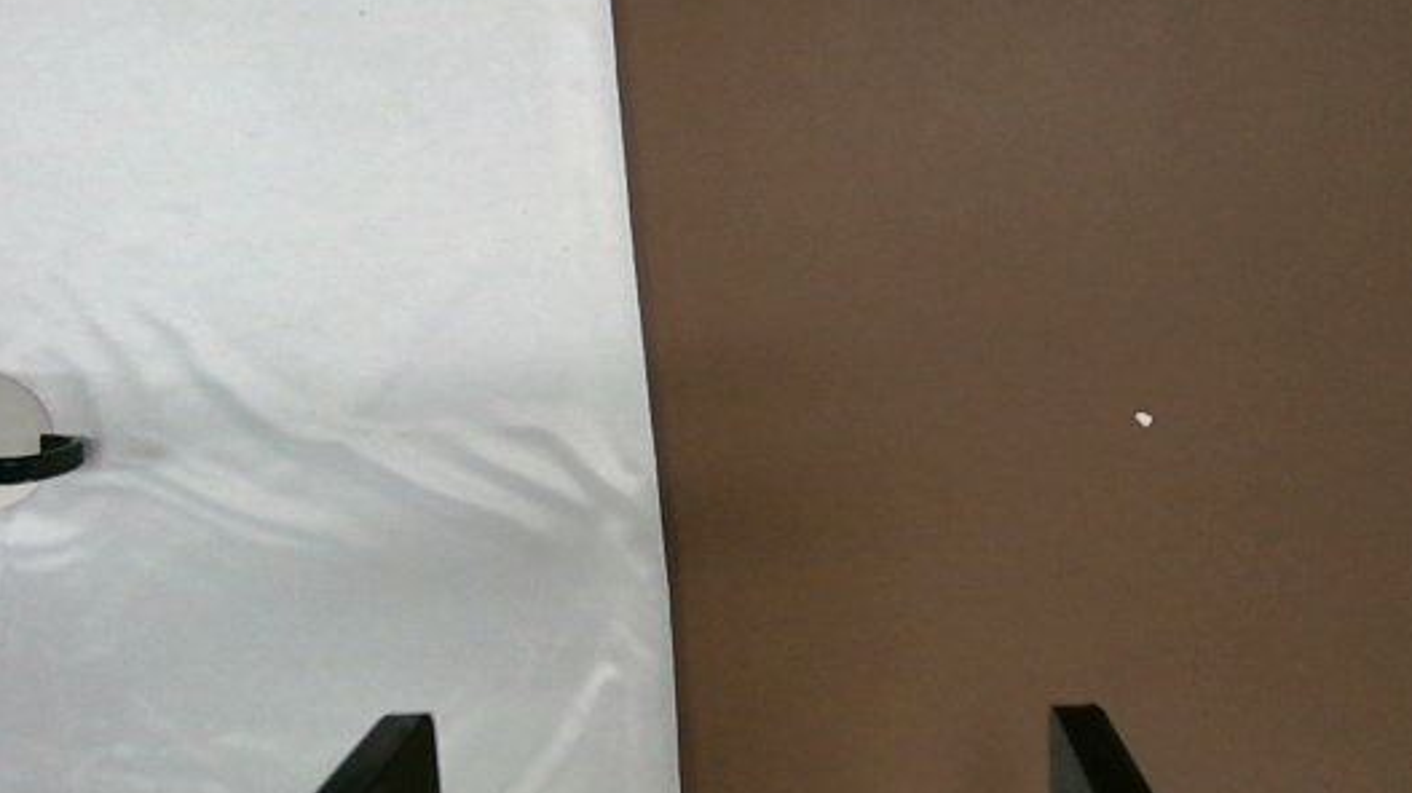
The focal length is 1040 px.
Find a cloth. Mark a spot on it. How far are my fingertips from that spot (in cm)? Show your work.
Where the fingertips would meet: pixel (747, 724), depth: about 16.4 cm
Cloth: pixel (293, 221), depth: about 62.7 cm
Ahead = object depth - fingertip depth = 62.7 - 16.4 = 46.3 cm
Right of the fingertips: about -30.7 cm
Down from the fingertips: about -13.7 cm
Distance = sqrt(ahead^2 + right^2 + down^2) = sqrt(46.3^2 + (-30.7)^2 + (-13.7)^2) = 57.2 cm
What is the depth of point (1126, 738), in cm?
66.4
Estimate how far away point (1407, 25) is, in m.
0.600
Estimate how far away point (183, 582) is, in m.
0.659
